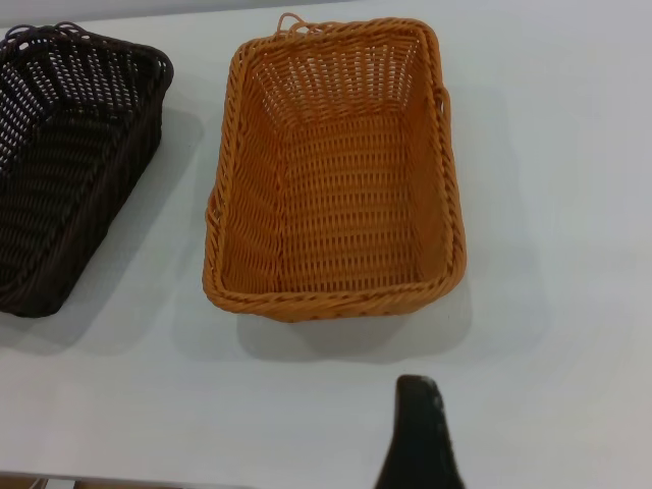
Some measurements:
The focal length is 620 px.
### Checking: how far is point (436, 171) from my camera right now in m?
0.480 metres

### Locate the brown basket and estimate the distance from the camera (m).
(336, 173), 0.579 metres

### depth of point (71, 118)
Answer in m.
0.667 metres

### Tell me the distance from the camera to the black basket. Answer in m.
0.641 metres

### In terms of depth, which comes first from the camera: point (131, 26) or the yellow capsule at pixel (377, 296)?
I don't see the yellow capsule anywhere in the frame.

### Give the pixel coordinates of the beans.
This photo doesn't show any beans.

